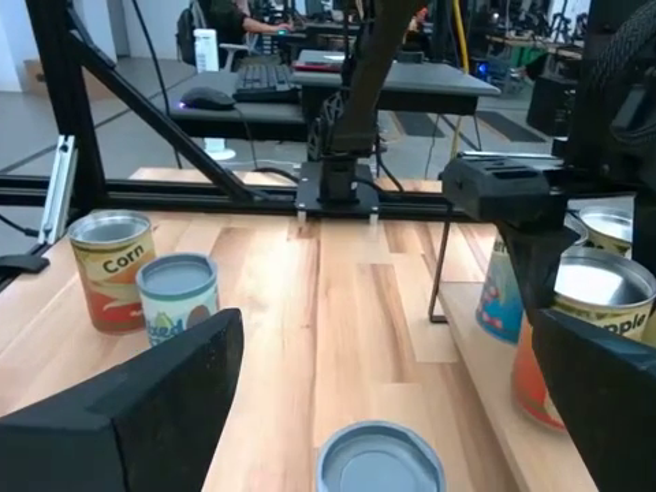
Where along the depth axis is the surface at <637, 372>, counting from the camera? 2.8 in from the camera.
Going by depth from the camera, is the surface at <547, 412> the nearer one relative to the surface at <425, 407>? Reply YES or NO. YES
distance from the surface at <425, 407> to the surface at <637, 372>? The distance is about 12.4 in.
distance from camera to the surface at <291, 473>? Estimated at 12.2 in.
